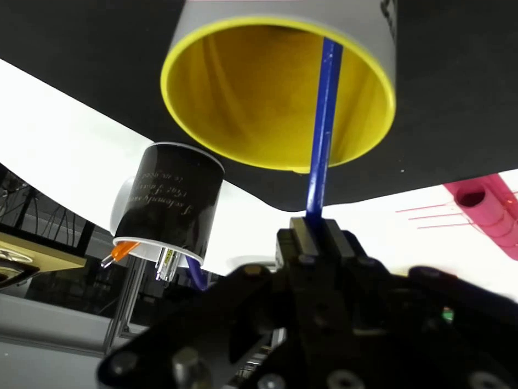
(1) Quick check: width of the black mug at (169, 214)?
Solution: 3.2 inches.
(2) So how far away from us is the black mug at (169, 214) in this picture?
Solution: 13.1 inches.
